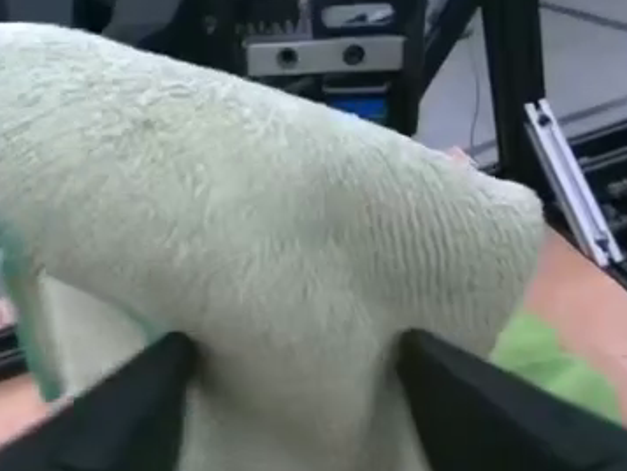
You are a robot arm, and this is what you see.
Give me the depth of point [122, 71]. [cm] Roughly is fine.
~10 cm
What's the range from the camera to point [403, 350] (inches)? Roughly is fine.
~4 in
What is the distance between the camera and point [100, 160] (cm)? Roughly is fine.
~9 cm
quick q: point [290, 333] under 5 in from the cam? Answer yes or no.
Yes
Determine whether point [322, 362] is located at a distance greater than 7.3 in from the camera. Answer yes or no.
No
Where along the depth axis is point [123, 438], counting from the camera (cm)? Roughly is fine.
~6 cm
